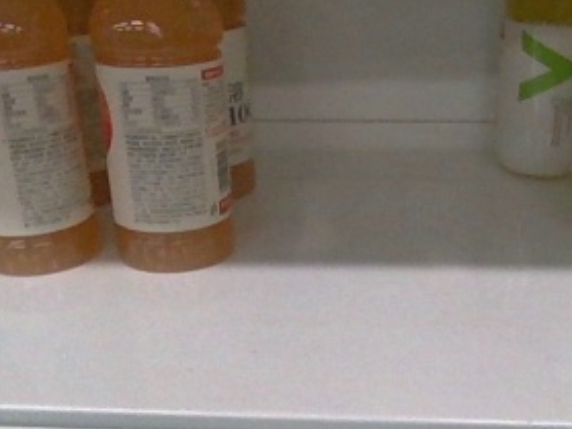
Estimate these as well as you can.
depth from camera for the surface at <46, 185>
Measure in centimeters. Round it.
43 centimeters
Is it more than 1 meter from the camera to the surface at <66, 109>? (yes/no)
No
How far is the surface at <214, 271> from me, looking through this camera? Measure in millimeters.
439 millimeters
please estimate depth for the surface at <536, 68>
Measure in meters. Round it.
0.53 meters
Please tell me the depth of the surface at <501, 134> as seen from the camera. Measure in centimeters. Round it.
57 centimeters
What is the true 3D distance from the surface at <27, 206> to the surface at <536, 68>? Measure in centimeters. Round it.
32 centimeters
